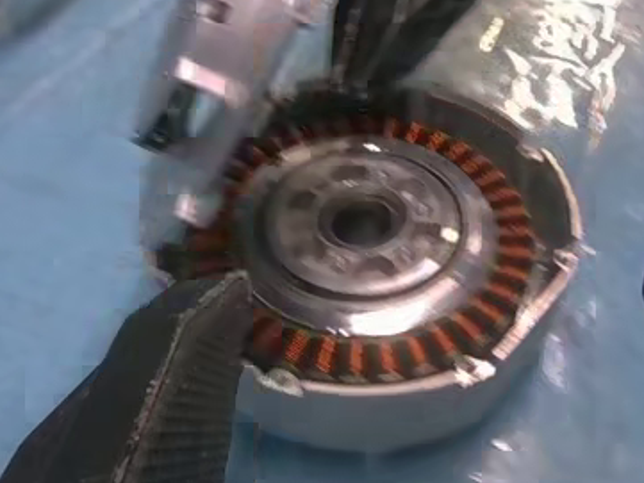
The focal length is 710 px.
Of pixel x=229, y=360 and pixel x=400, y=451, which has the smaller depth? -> pixel x=229, y=360
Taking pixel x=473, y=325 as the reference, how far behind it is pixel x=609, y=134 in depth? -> 2.9 inches
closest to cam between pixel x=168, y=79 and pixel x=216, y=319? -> pixel x=216, y=319
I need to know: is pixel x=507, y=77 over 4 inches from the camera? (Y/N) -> Y
